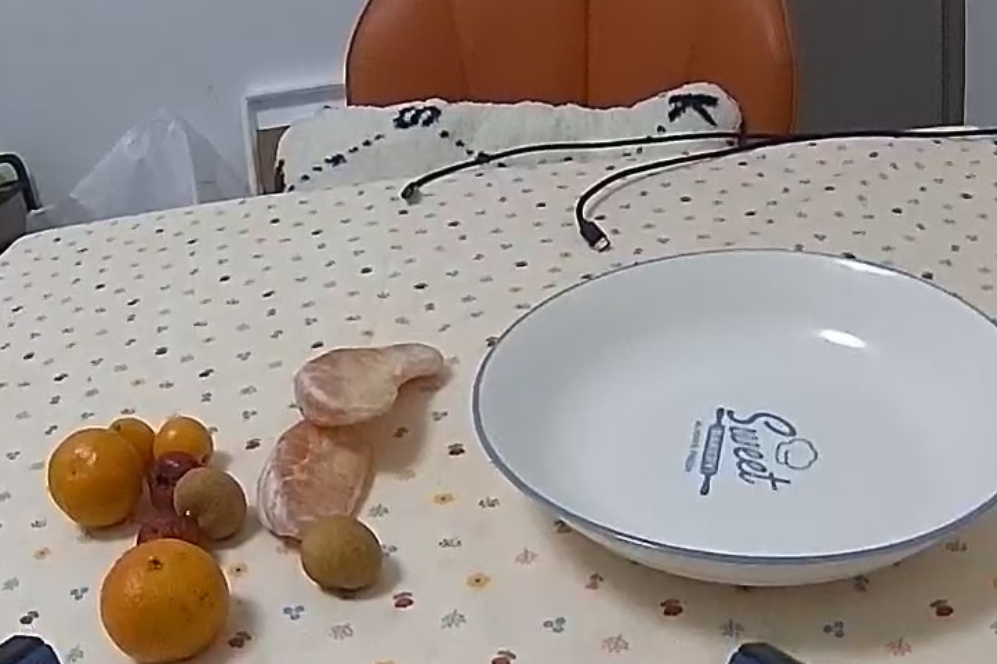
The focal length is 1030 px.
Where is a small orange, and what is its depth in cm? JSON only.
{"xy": [162, 601], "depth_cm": 32.1}
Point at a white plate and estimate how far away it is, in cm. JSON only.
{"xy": [721, 414], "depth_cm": 39.0}
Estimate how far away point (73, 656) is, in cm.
34.3
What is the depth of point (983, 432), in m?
0.321
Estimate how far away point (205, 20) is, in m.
1.856
